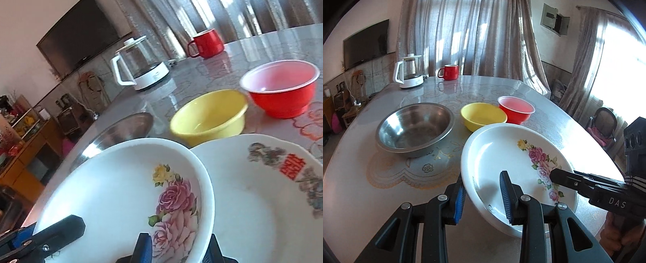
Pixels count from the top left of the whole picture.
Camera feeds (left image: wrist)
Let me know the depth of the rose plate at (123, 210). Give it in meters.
0.160 m
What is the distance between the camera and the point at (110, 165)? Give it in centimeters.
18.4 cm
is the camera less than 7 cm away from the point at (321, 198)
no
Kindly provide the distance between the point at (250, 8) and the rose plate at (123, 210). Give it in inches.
72.1 in
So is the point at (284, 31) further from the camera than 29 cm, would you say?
yes
